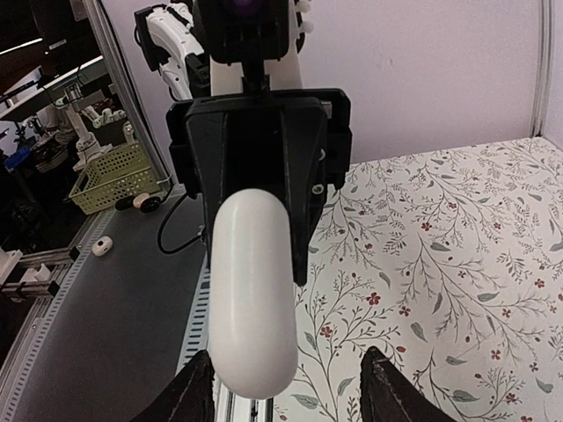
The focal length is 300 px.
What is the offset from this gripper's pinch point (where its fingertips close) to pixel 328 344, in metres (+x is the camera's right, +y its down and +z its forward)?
(0.055, 0.112, 0.244)

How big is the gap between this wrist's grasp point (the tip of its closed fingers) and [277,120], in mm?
107

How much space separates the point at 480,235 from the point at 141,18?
61.1 centimetres

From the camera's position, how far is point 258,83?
0.474 feet

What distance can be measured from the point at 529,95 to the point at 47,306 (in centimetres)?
127.6

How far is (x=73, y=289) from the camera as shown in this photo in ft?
1.705

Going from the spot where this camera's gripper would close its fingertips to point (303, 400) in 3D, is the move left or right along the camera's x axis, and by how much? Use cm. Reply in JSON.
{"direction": "right", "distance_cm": 2.2}

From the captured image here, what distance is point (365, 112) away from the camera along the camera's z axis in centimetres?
63.7

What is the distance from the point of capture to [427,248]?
0.413 metres

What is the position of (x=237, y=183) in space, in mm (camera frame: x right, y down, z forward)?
(-25, -15, 169)

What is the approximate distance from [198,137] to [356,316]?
315mm

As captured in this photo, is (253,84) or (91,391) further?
(91,391)

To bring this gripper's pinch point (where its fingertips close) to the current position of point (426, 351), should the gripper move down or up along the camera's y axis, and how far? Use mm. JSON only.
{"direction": "down", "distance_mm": 113}

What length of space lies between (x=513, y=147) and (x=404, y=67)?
328 millimetres

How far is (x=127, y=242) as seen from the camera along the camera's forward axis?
0.606m

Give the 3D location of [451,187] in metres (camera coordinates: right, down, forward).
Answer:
(0.320, -0.041, 0.504)

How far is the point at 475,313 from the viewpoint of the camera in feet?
1.016

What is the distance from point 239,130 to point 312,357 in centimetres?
28.9

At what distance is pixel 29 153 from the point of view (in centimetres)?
247.1

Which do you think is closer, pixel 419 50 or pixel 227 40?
pixel 227 40

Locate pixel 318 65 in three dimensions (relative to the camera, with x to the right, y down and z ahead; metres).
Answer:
(0.075, -0.301, 0.577)

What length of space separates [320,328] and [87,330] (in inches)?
15.93

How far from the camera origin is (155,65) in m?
0.413

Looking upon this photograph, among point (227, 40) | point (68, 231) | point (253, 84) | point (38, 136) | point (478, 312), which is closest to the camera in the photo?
point (227, 40)

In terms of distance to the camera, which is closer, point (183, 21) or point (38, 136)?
point (183, 21)

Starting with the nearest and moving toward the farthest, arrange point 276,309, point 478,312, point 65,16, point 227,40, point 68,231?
point 276,309 → point 227,40 → point 478,312 → point 65,16 → point 68,231

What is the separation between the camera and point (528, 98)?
569mm
